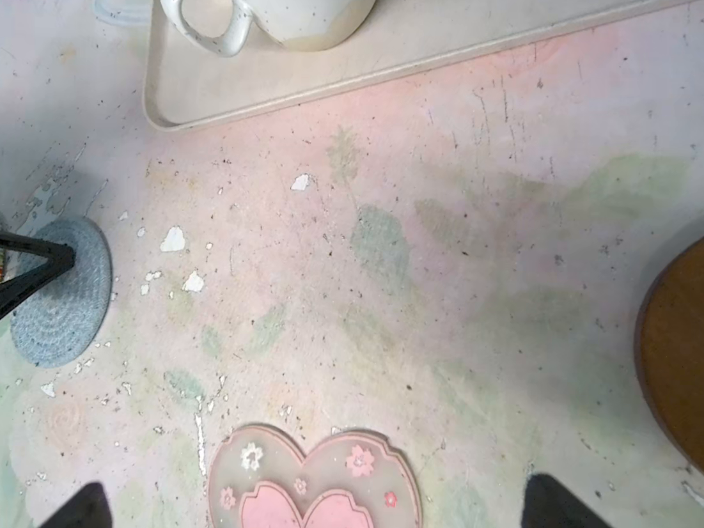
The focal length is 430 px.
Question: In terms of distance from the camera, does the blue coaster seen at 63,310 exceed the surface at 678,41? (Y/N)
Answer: Y

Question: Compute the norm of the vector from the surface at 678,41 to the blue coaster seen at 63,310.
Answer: Looks like 40.1cm.

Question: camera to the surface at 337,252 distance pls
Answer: 25.0cm or so.

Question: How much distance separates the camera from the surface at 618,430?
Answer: Roughly 19.7cm.

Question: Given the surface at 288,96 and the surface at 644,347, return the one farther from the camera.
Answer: The farther one is the surface at 288,96.

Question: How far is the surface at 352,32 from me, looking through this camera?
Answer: The depth is 26.5cm.

